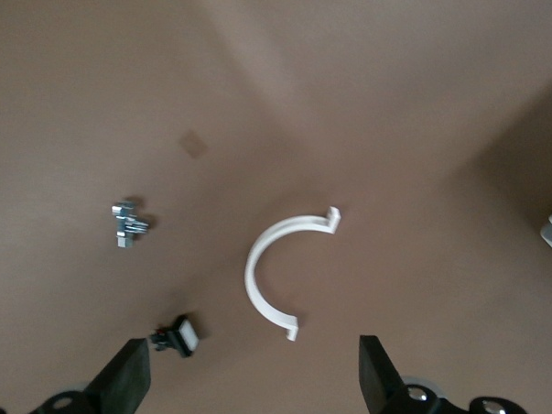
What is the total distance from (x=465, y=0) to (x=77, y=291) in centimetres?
59.9

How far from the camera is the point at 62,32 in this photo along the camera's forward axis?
0.385 metres

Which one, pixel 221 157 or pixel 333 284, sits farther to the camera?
pixel 333 284

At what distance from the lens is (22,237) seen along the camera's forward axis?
1.517ft

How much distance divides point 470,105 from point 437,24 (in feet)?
0.331

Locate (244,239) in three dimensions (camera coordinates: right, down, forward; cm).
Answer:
(-4.1, 4.3, 46.8)

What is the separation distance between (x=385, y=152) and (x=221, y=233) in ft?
0.759

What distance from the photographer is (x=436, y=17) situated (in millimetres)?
385

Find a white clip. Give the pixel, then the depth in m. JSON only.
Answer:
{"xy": [252, 271], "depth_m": 0.472}

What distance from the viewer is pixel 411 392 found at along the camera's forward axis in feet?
0.341

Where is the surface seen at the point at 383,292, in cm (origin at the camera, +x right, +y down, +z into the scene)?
(15.1, 12.1, 49.7)

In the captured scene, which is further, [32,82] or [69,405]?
[32,82]

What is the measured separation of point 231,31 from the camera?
38.7cm

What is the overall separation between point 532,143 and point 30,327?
0.719 metres

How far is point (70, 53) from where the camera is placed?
0.392 meters

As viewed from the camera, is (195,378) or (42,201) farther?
(195,378)

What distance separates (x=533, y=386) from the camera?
55.8cm

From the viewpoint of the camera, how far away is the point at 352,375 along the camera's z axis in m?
0.545
